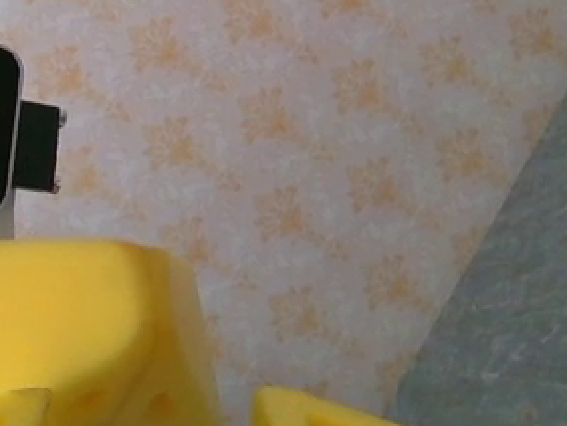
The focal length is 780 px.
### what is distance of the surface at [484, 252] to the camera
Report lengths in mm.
722 millimetres

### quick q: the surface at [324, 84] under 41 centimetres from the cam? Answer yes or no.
no

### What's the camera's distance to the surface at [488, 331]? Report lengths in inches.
25.6 inches

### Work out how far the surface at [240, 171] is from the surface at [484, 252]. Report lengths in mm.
226 millimetres

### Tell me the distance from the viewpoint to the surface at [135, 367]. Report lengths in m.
0.094 metres

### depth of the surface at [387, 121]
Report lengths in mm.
773 millimetres

